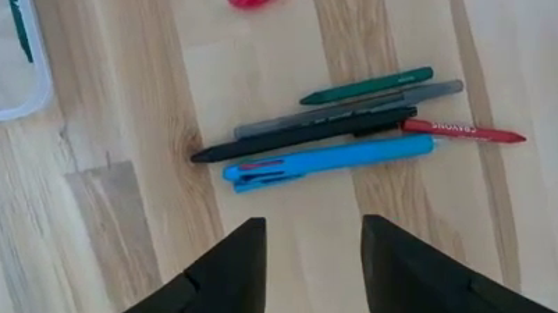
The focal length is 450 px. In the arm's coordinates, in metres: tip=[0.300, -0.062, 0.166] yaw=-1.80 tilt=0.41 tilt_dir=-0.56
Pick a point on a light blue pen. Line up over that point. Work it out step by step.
Light blue pen: at (259, 174)
Where the gripper would land: (254, 201)
Gap right in the picture ≈ 0.002 m
Gap up in the picture ≈ 0.016 m
Picture right, in the arm's axes = (cos(yaw), sin(yaw)) = (cos(-1.80), sin(-1.80)) = (-0.227, -0.974)
Picture up, in the arm's axes = (-sin(yaw), cos(yaw)) = (0.974, -0.227)
Move = gap right × picture right + gap up × picture up = 0.002 × (-0.227, -0.974) + 0.016 × (0.974, -0.227) = (0.015, -0.006) m
New position = tip + move = (0.300, -0.062) + (0.015, -0.006) = (0.315, -0.068) m
Length of the move = √(0.015² + (-0.006)²) = 0.016 m
Lined up to begin with (within 0.02 m)? 0.016 < 0.02, so yes
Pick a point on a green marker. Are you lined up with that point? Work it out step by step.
Green marker: at (413, 77)
Where the gripper would land: (254, 201)
Gap right in the picture ≈ 0.103 m
Gap up in the picture ≈ 0.079 m
Picture right, in the arm's axes = (cos(yaw), sin(yaw)) = (cos(-1.80), sin(-1.80)) = (-0.227, -0.974)
Picture up, in the arm's axes = (-sin(yaw), cos(yaw)) = (0.974, -0.227)
Move = gap right × picture right + gap up × picture up = 0.103 × (-0.227, -0.974) + 0.079 × (0.974, -0.227) = (0.054, -0.118) m
New position = tip + move = (0.300, -0.062) + (0.054, -0.118) = (0.354, -0.180) m
Length of the move = √(0.054² + (-0.118)²) = 0.130 m
Lined up (within 0.02 m)? 0.130 ≥ 0.02, so no
